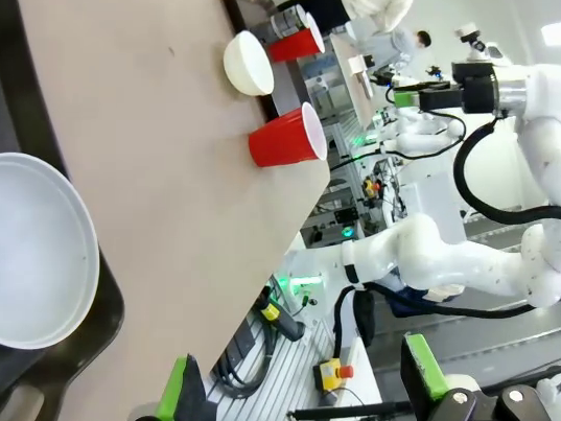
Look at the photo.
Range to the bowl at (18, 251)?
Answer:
0.208 m
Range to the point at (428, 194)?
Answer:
2.281 m
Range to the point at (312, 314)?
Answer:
0.939 m
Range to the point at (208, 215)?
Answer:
0.466 m
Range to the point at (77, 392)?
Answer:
0.242 m
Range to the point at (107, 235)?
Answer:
0.311 m
